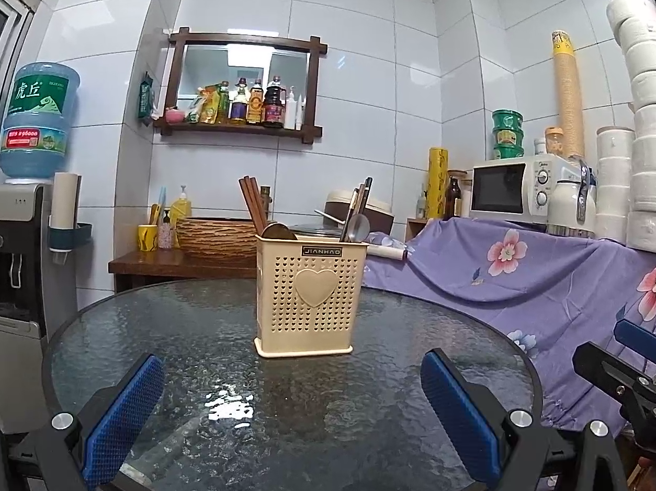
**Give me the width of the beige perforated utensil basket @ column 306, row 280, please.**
13.6 cm

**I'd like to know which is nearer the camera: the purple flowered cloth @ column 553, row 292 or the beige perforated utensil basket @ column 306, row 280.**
the beige perforated utensil basket

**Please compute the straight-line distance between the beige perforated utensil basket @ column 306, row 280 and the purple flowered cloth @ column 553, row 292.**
73.0 cm

